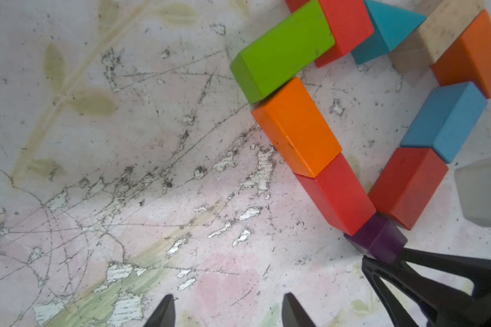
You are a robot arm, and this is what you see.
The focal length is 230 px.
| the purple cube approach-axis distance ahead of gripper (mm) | 80 |
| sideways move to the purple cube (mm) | right: 121 |
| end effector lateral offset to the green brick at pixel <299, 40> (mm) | right: 44 |
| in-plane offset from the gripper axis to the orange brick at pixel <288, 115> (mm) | right: 38; up: 57 |
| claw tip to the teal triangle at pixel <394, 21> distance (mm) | 200 |
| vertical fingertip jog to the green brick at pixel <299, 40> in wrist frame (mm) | up: 98 |
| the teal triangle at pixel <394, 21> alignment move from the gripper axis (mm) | right: 114; up: 110 |
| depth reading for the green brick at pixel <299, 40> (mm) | 142 |
